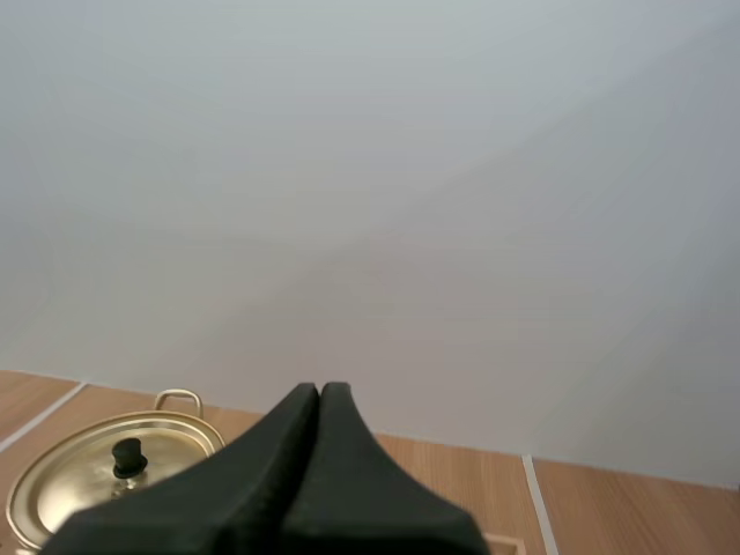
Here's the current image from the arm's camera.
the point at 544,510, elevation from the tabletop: 0.000 m
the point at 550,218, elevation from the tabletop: 0.306 m
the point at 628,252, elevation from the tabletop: 0.279 m
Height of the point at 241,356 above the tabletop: 0.082 m
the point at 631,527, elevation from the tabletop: 0.000 m
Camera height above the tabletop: 0.389 m
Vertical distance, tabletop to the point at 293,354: 0.098 m
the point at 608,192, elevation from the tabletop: 0.338 m
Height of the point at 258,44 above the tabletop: 0.446 m
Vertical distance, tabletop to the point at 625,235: 0.297 m
